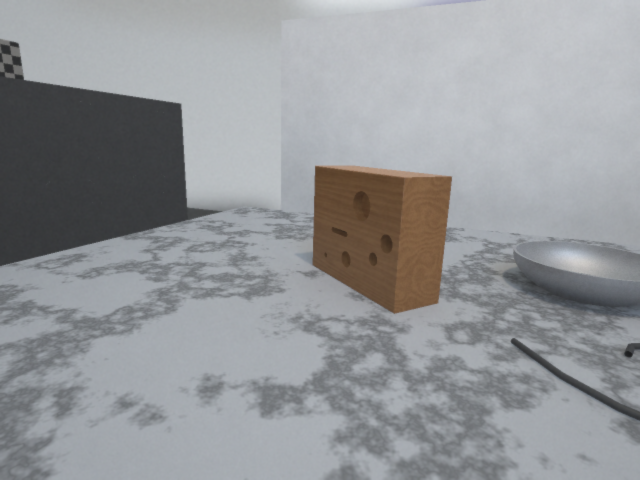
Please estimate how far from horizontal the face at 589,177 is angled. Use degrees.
90

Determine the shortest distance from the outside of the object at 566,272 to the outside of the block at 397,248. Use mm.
92

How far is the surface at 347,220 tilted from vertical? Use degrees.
0

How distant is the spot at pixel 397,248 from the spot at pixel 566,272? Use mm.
150

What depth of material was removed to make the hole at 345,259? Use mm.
6

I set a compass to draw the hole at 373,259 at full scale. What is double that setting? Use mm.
12

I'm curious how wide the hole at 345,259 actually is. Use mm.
15

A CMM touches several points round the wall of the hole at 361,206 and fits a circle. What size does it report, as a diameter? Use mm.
26

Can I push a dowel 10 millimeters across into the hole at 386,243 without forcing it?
Yes.

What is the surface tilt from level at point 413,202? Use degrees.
90

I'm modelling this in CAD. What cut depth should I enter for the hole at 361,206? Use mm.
10

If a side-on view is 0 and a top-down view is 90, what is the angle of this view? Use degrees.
14

